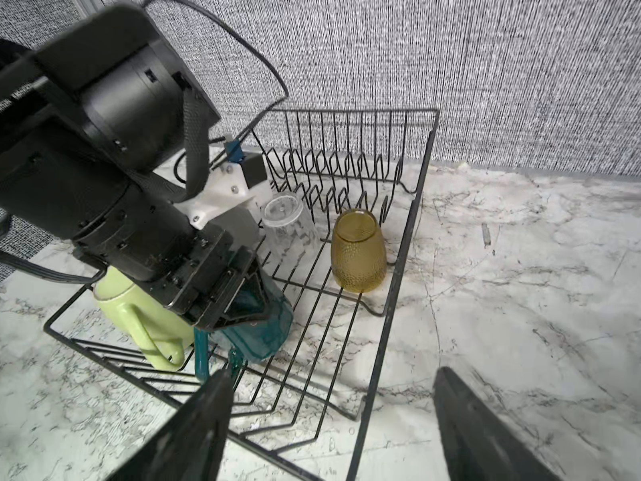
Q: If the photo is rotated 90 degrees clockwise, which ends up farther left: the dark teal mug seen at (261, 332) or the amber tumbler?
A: the dark teal mug
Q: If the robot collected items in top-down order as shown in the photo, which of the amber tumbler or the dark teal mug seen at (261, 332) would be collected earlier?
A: the amber tumbler
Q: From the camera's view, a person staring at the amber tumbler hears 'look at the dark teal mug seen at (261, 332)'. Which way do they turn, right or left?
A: left
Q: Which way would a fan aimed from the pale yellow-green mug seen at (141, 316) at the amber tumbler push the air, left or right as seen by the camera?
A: right
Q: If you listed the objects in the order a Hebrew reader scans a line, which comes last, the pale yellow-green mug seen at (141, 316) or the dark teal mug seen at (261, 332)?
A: the pale yellow-green mug
